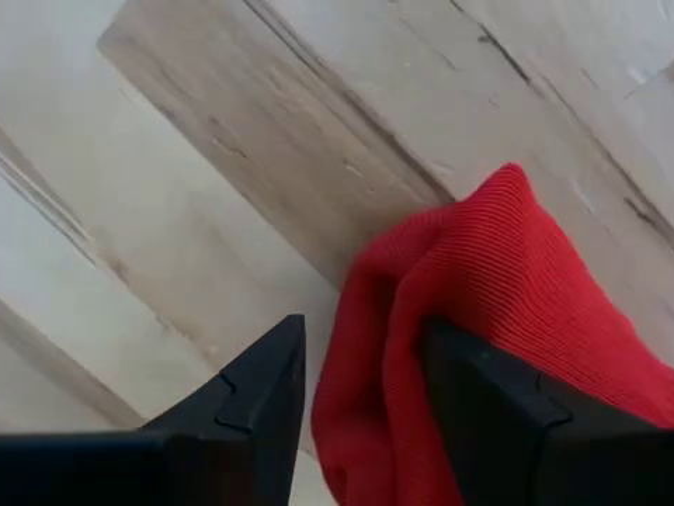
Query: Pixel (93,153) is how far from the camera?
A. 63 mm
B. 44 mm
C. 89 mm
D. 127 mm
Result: D
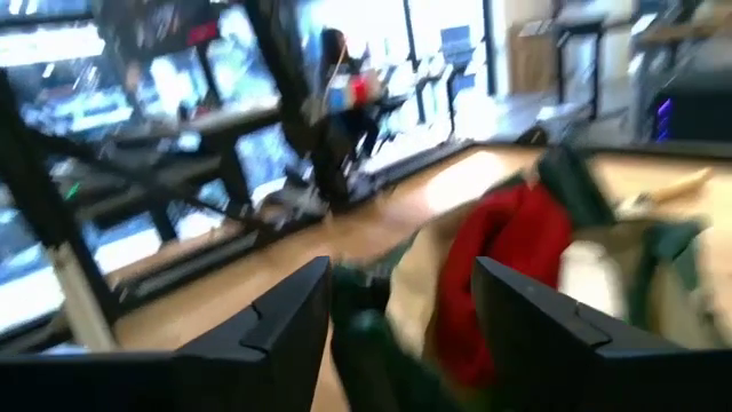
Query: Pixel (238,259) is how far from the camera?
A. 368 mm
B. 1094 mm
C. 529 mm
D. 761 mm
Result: C
